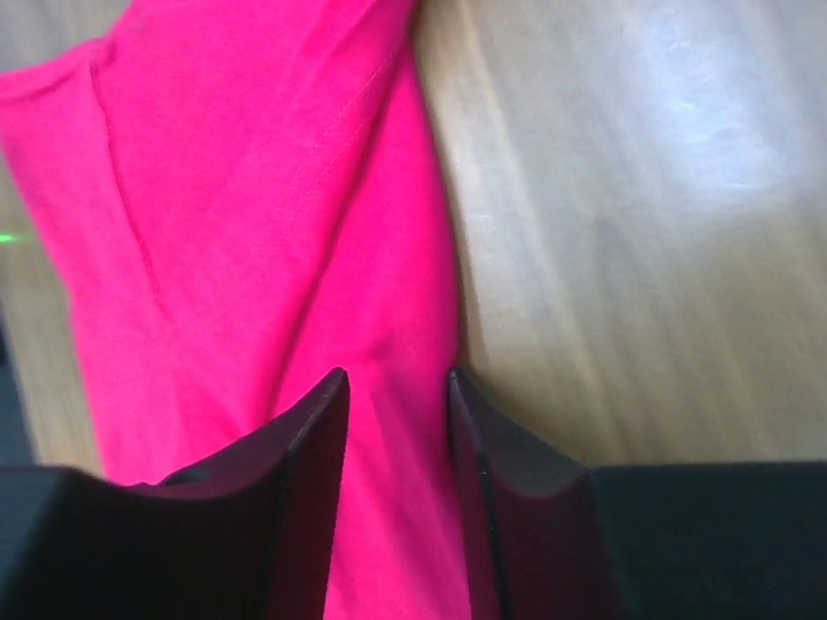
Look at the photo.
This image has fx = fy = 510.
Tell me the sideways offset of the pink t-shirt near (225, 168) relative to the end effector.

left: 66 mm

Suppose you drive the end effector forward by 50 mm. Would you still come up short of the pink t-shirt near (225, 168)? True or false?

true

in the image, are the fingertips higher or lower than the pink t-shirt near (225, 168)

lower

